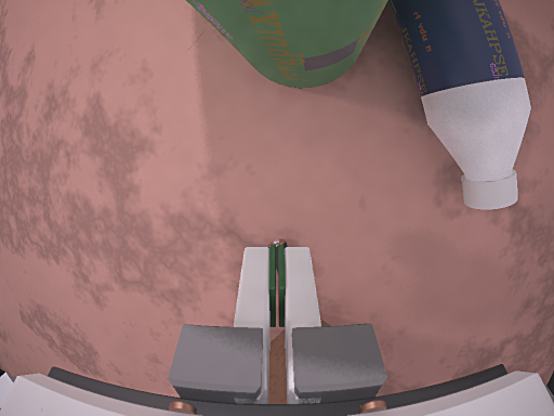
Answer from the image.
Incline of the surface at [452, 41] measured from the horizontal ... 38 deg
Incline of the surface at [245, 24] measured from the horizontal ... 90 deg
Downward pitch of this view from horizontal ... 74 deg
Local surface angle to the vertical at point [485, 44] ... 80 deg
